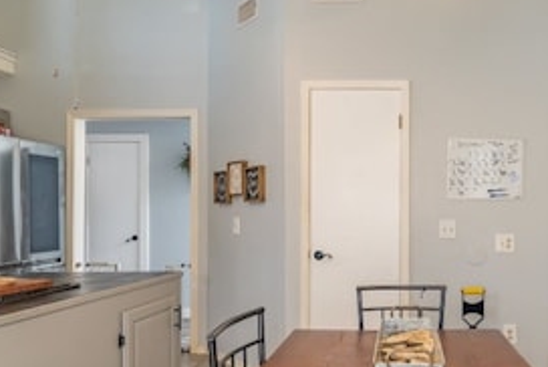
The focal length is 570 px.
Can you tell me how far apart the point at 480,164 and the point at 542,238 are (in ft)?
2.15

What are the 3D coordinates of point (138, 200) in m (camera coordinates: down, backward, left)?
(0.20, -6.82, 1.41)

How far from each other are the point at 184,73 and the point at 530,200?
2989 millimetres

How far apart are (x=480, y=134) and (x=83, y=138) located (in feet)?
11.2

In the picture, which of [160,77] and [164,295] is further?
[160,77]

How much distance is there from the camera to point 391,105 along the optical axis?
3.76 metres

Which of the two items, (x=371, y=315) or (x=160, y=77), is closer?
(x=371, y=315)

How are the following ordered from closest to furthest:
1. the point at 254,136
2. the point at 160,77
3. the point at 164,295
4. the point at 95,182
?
1. the point at 164,295
2. the point at 254,136
3. the point at 160,77
4. the point at 95,182

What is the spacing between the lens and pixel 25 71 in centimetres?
539

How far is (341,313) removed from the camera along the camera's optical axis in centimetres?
381

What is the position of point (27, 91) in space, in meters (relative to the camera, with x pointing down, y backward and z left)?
(-0.75, -5.38, 1.96)

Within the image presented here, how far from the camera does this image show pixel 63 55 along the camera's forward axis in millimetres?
5294

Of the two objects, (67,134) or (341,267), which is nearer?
(341,267)

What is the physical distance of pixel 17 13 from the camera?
5.40 meters

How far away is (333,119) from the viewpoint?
3.86 m

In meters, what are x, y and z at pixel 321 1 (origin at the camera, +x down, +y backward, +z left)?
(-1.22, -3.90, -0.35)

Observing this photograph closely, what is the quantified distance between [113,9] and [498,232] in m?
3.64

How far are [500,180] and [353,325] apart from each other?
1413 mm

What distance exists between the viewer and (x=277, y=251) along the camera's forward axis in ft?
13.1

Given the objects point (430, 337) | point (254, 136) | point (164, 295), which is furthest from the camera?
point (254, 136)

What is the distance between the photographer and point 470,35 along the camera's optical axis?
3.67 meters

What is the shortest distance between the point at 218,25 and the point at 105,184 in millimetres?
2849

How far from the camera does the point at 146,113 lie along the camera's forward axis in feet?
16.6
